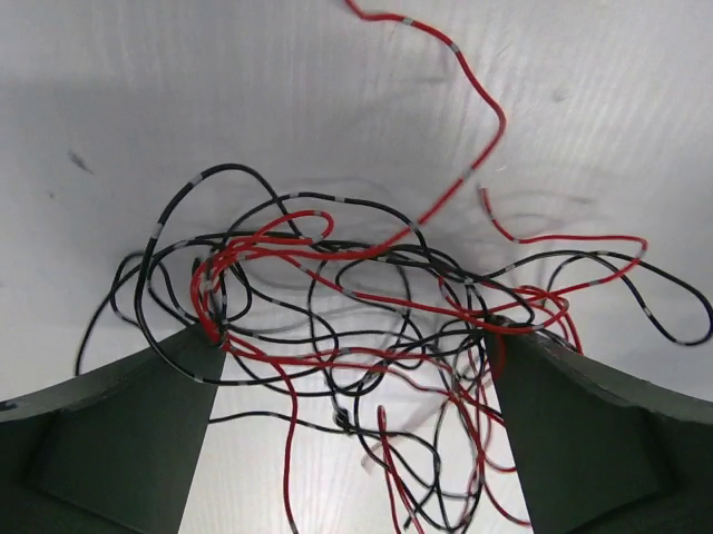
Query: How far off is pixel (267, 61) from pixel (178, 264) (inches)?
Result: 2.6 in
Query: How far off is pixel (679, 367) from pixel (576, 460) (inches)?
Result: 5.4 in
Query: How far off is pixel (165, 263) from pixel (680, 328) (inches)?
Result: 7.7 in
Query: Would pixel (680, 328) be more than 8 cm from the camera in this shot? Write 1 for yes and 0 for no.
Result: 1
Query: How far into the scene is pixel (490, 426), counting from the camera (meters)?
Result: 0.194 m
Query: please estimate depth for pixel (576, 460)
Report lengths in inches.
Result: 3.4 in
